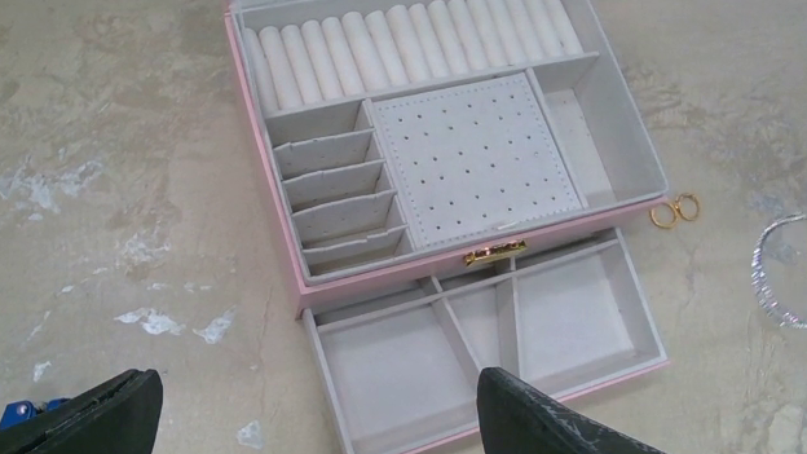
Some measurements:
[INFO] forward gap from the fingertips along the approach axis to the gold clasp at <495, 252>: 14.7 centimetres.
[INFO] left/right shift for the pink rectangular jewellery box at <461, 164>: Right 7.4 centimetres.
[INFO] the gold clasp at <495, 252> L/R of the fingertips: Right.
